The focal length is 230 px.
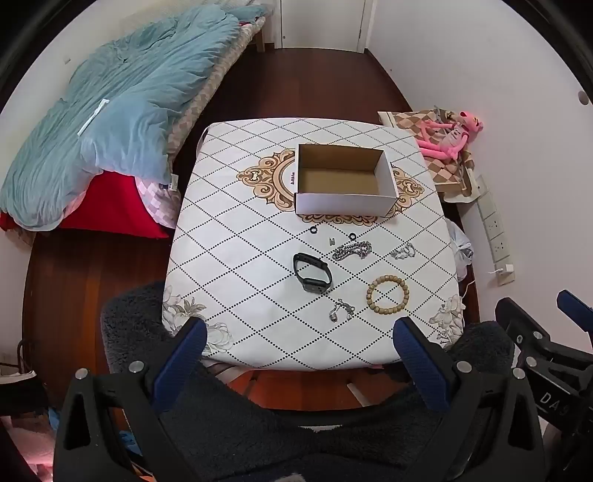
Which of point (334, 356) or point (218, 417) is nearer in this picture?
point (218, 417)

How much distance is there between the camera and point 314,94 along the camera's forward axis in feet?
4.28

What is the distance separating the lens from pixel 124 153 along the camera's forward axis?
37.8cm

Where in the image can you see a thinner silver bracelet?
[403, 252]

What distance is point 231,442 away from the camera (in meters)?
0.22

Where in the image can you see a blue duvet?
[111,111]

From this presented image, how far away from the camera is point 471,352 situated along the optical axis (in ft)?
0.94

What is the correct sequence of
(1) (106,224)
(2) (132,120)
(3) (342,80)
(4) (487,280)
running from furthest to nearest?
(3) (342,80) > (4) (487,280) > (1) (106,224) > (2) (132,120)

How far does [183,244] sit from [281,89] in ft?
4.84

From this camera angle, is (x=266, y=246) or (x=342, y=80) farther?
(x=342, y=80)

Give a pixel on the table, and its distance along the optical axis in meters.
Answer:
(241, 237), 0.412 meters

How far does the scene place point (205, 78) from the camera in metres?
0.61

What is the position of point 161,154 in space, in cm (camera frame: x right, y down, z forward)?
(-33.0, -23.5, 43.7)

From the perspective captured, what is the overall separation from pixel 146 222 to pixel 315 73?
170.6 cm

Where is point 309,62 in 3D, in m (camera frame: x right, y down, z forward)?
(0.100, -1.714, 1.527)

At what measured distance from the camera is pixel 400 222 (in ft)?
1.41

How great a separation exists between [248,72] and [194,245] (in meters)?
1.83

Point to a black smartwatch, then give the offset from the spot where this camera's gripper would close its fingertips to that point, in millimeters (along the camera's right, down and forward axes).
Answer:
[312, 273], offset (24, 1, 260)

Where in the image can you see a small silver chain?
[343,305]

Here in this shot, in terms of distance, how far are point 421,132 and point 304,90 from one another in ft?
3.03

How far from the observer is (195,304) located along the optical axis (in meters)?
0.36

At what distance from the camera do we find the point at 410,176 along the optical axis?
0.47 metres

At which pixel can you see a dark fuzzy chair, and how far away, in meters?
(237, 419), 0.262 meters
